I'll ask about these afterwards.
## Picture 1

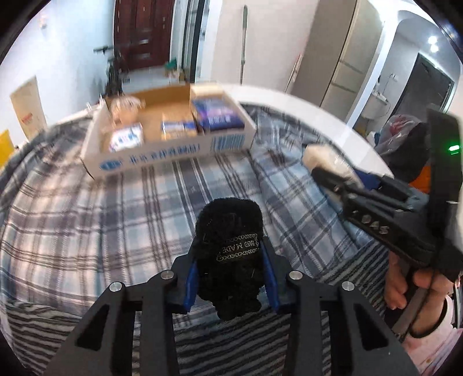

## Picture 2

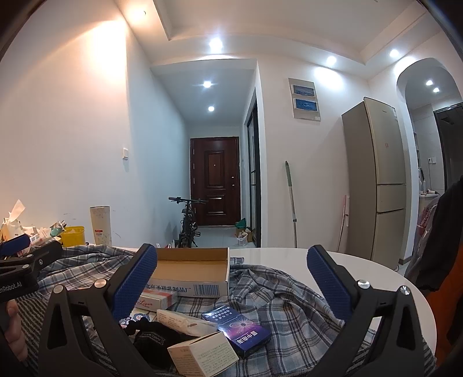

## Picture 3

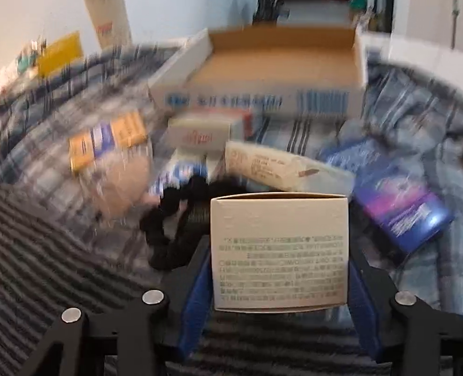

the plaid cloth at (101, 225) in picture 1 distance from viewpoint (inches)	6.1
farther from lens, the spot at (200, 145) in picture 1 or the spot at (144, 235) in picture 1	spot at (200, 145) in picture 1
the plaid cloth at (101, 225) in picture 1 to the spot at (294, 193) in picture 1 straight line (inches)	9.2
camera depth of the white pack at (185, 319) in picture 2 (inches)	7.4
